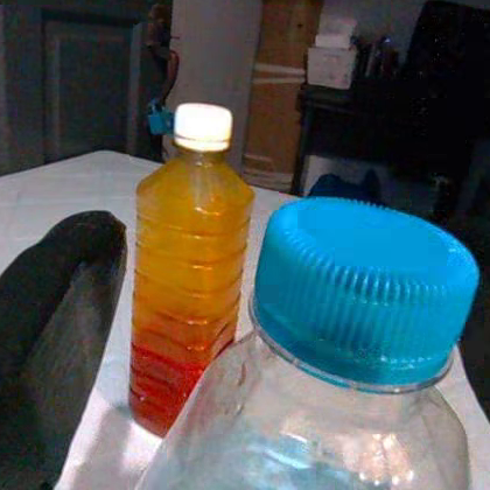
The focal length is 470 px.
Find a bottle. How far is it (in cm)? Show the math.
Location: (193, 203)
Opposite edges: (135, 267), (242, 271)
Size in pixels = sqrt((242 - 135)^2 + (271 - 267)^2) = 107 px
Actual size: about 5.7 cm
Depth = focal length * actual size / size in pixels = 470 * 5.7 / 107 = 25.0 cm
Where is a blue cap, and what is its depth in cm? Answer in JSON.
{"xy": [364, 286], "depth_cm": 5.9}
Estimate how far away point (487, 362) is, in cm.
8.0
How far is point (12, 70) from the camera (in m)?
0.69
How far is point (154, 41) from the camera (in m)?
1.02
